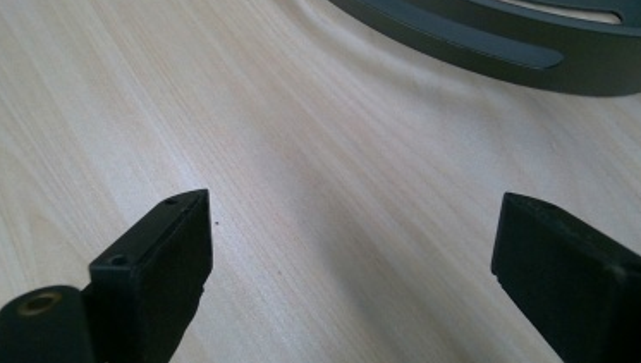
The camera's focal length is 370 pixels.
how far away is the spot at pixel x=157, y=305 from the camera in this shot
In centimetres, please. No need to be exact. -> Roughly 7 centimetres
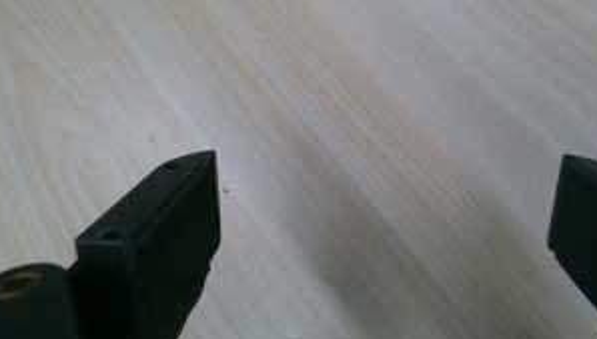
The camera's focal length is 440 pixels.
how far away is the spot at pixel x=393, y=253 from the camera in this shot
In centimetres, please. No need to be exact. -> Roughly 13 centimetres
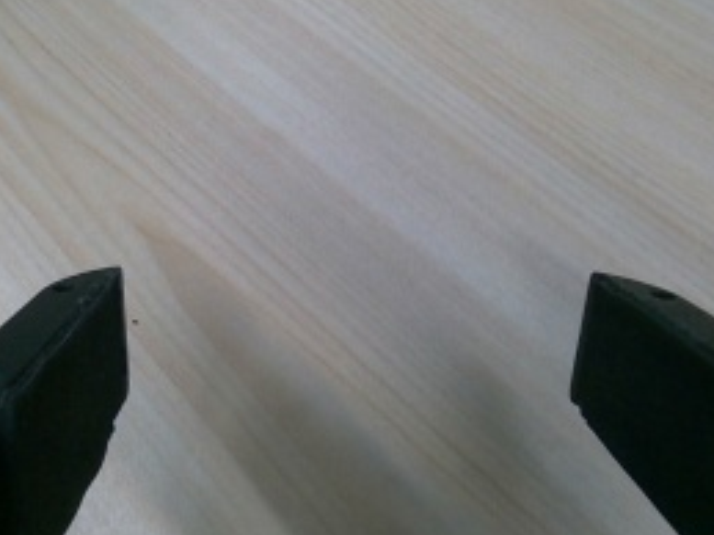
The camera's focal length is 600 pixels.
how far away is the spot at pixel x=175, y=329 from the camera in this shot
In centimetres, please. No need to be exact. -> Roughly 13 centimetres
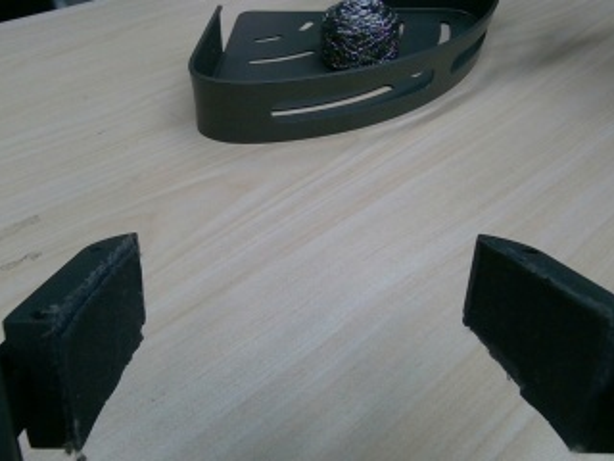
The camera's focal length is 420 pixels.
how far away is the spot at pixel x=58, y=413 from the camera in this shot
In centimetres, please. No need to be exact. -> Roughly 7 centimetres
